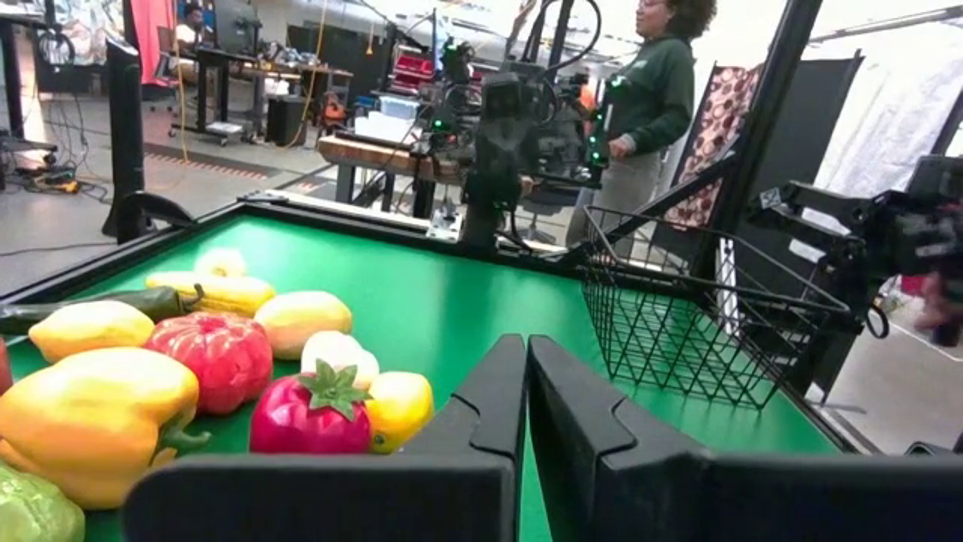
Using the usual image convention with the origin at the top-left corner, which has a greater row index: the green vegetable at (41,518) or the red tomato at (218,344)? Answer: the green vegetable
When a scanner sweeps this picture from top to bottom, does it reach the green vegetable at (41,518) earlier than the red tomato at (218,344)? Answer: no
